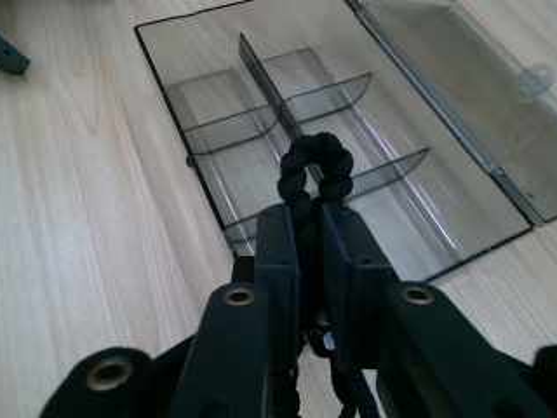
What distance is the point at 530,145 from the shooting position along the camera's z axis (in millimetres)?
245

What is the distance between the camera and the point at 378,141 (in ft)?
0.757

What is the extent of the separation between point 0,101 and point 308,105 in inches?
7.30

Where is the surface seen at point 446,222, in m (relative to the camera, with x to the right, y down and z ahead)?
(0.093, 0.007, 0.210)

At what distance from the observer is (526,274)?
0.659 ft

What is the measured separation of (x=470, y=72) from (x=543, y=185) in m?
0.096

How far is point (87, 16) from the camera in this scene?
10.43 inches

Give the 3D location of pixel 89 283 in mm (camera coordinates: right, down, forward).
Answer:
(-91, 36, 180)

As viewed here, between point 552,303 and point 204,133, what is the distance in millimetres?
202

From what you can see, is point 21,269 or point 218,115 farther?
point 218,115

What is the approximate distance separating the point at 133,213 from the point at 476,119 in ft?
0.731

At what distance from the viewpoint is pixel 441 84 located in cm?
26.3

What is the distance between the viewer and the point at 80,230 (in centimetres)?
19.1

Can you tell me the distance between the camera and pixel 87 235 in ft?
0.624

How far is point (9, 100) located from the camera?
0.225m

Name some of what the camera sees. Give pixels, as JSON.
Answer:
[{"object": "black braided cord", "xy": [315, 175]}]

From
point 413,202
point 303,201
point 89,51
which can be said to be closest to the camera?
point 303,201

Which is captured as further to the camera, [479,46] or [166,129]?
[479,46]
